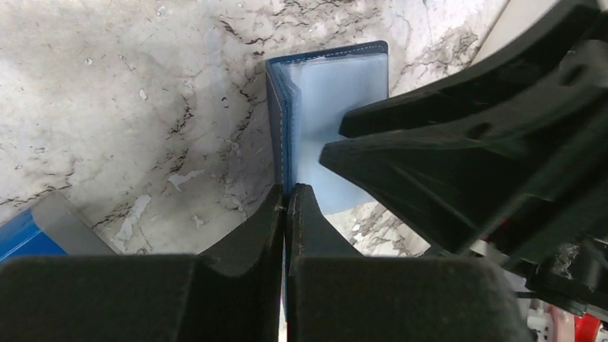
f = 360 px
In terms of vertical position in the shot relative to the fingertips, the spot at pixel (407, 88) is further up.
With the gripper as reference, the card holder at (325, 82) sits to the right.
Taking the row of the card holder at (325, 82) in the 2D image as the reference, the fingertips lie below it.
